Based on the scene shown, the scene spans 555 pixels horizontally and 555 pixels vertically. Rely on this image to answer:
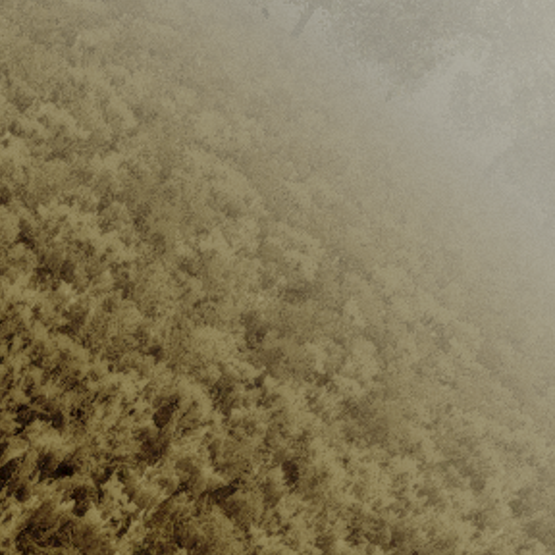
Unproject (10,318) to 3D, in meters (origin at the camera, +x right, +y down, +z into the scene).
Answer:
(-2.19, 0.33, 4.79)

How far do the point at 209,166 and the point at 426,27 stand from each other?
722 inches

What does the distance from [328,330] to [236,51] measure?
44.2ft

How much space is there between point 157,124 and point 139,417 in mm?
5521

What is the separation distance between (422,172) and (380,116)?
192 inches

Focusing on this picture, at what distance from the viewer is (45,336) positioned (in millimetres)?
4450

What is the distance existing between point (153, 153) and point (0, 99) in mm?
2380

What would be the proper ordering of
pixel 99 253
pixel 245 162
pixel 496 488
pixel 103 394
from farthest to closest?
pixel 245 162, pixel 496 488, pixel 99 253, pixel 103 394

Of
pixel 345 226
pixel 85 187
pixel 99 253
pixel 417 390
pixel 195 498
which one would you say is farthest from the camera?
pixel 345 226

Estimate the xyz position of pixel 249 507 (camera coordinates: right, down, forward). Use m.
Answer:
(-0.26, 1.84, 5.01)

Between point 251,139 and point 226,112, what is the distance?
0.75 m

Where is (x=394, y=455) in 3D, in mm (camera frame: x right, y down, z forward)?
(1299, 2064, 7497)

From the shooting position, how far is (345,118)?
21.9 meters

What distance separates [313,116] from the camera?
17.4m

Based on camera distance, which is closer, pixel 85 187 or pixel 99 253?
pixel 99 253

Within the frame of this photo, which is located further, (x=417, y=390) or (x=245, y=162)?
(x=245, y=162)

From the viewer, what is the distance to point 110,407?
4.78m

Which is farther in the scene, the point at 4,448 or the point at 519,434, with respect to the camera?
the point at 519,434

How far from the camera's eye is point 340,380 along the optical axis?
7.66m

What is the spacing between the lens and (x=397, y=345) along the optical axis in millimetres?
9594

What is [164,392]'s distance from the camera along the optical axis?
17.9 ft

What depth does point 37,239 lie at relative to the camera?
585cm

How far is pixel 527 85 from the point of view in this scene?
1207 inches
